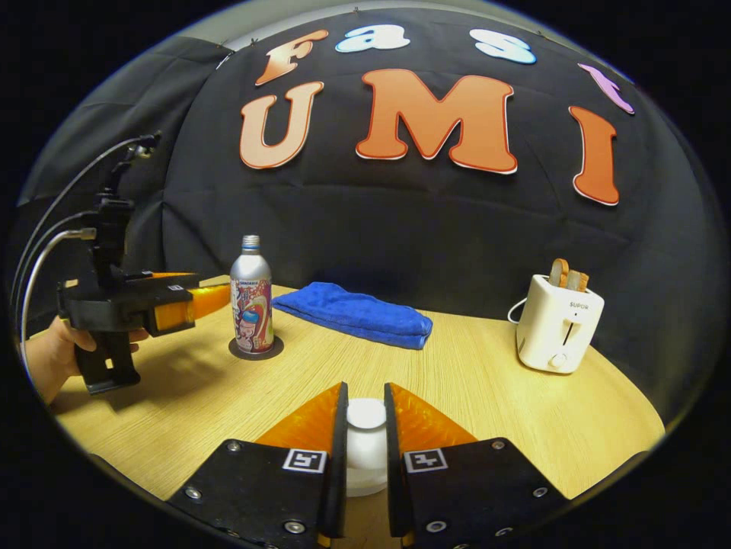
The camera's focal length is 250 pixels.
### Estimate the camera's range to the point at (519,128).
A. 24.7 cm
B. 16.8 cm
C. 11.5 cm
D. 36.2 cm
D

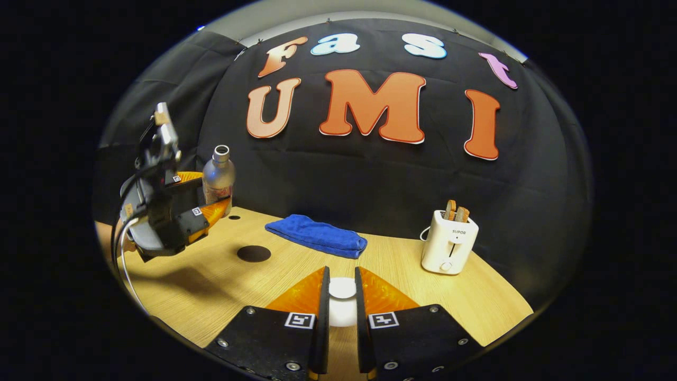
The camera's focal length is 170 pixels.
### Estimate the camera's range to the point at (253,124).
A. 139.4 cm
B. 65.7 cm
B

